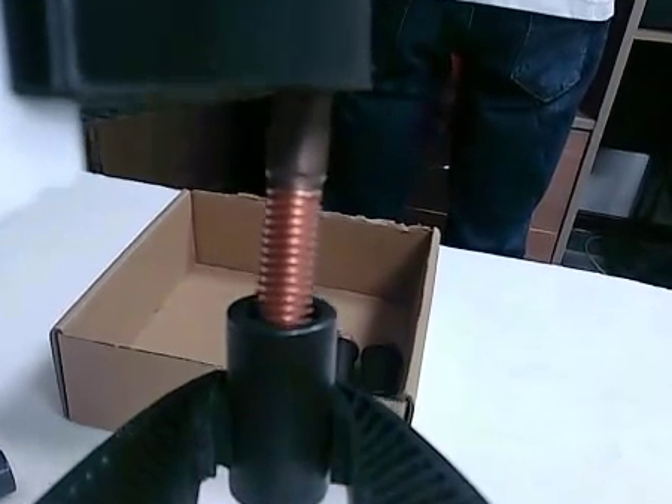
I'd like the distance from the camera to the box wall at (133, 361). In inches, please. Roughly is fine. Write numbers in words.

Eleven inches

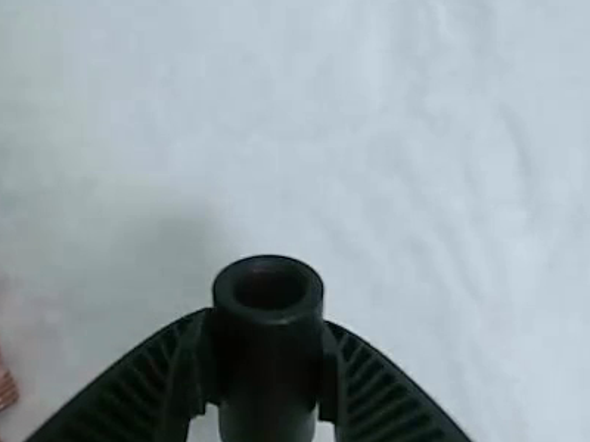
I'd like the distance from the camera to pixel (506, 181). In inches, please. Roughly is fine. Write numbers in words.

Six inches

